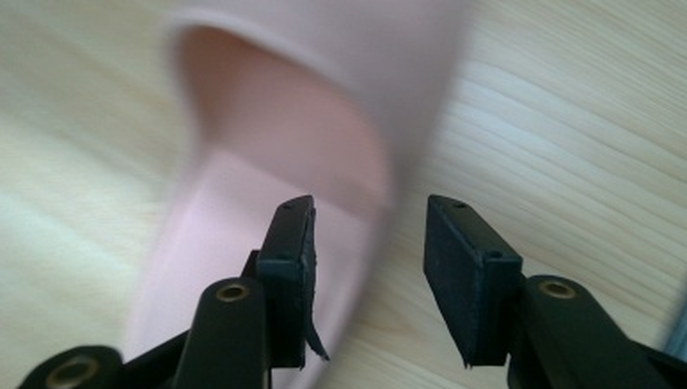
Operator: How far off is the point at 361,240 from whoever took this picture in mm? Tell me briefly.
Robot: Approximately 180 millimetres.
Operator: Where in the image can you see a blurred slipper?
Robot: 318,111
